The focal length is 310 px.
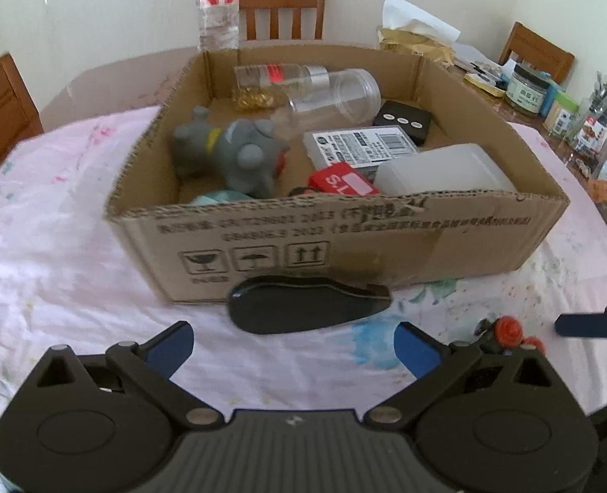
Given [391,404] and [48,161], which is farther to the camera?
[48,161]

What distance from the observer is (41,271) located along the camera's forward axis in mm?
168

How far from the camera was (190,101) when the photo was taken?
22.8 centimetres

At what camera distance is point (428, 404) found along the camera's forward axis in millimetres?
62

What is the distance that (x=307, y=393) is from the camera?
0.477 ft

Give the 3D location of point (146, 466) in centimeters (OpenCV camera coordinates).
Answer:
(-2.8, 3.9, 4.0)

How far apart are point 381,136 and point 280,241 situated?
15.1cm

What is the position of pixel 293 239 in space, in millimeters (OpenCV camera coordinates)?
(-4, -3, 133)

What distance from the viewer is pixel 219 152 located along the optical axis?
180 mm

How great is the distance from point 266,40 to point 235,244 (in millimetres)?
545

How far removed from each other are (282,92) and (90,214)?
17.8cm

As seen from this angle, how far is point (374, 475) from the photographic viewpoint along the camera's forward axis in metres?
0.042

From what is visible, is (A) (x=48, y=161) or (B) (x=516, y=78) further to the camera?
(B) (x=516, y=78)

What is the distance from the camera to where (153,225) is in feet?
0.373

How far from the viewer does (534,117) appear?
0.407 metres

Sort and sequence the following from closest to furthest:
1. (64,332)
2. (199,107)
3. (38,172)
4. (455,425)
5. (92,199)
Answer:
1. (455,425)
2. (64,332)
3. (199,107)
4. (92,199)
5. (38,172)

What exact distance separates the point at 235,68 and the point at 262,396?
0.266m

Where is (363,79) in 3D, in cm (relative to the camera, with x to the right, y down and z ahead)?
(5.3, -14.6, 24.1)

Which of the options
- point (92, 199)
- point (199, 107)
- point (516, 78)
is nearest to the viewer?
point (199, 107)

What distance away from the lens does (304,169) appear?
0.228 meters

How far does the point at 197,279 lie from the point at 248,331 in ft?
0.123

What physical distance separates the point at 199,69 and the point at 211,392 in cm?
27.4
